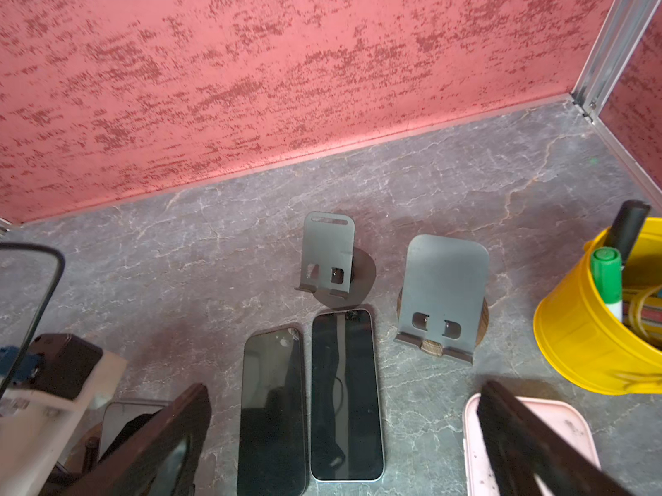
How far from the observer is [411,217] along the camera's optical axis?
14.81 inches

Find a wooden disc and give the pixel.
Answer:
(484, 323)

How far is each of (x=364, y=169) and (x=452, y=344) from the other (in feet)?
0.926

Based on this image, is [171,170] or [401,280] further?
[171,170]

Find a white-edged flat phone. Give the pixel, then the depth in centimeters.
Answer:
(347, 395), 28.8 centimeters

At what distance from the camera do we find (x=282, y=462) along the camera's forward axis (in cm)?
27.6

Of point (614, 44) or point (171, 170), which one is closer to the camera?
point (614, 44)

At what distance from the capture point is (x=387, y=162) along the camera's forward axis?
43.5cm

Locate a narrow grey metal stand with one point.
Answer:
[328, 253]

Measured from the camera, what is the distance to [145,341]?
1.292 feet

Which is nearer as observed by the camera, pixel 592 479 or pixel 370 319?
pixel 592 479

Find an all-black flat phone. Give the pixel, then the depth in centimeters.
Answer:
(271, 412), 30.0 centimeters

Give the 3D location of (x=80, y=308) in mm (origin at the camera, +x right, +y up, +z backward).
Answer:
(-395, -89, -458)

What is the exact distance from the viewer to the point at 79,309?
45.7 centimetres

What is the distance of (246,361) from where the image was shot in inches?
13.20

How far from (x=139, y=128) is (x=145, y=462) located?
536 mm

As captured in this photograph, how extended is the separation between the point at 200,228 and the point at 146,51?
0.239 m

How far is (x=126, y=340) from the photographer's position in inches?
15.84

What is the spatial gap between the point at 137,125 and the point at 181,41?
17.1 cm

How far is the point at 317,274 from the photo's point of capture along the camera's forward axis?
12.36 inches

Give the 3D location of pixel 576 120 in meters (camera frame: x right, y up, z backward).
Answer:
(0.344, 0.167, -0.375)
